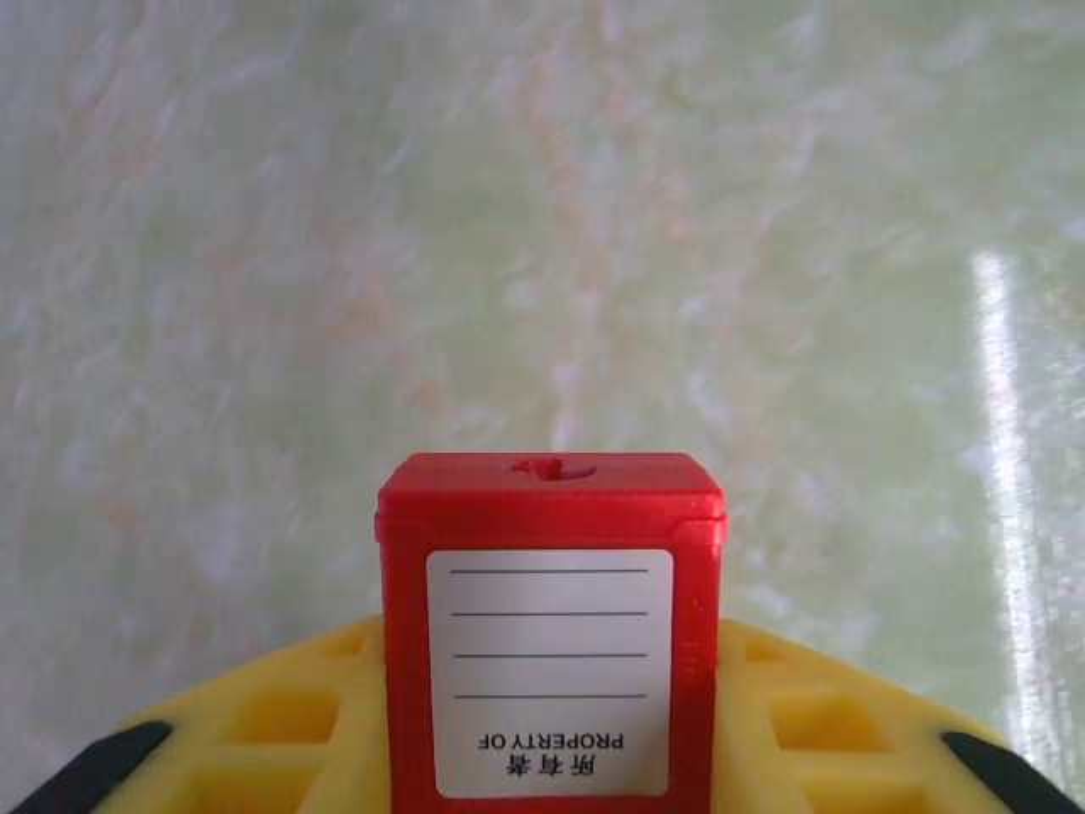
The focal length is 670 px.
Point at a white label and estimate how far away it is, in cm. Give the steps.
Position in the image: (548, 640)
Edges: (432, 675), (671, 673)
Span in pixels = sqrt((671 - 432)^2 + (675 - 673)^2) = 239 px
Actual span: about 2.7 cm
Distance = focal length * actual span / span in pixels = 670 * 2.7 / 239 = 7.6 cm
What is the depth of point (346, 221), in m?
0.291
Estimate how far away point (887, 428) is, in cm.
22.8
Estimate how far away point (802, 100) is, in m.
0.260
